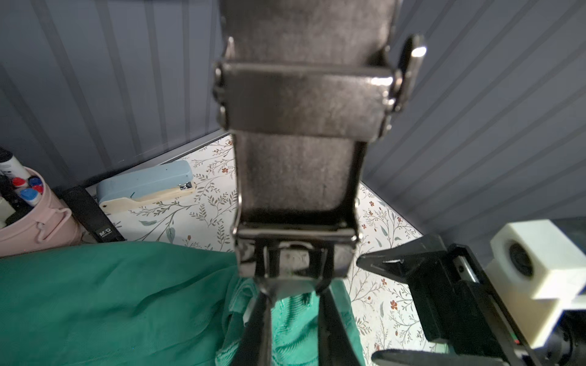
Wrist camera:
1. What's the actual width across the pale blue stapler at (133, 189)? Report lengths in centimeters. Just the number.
6.2
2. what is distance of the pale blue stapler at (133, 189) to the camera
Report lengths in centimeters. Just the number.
35.3
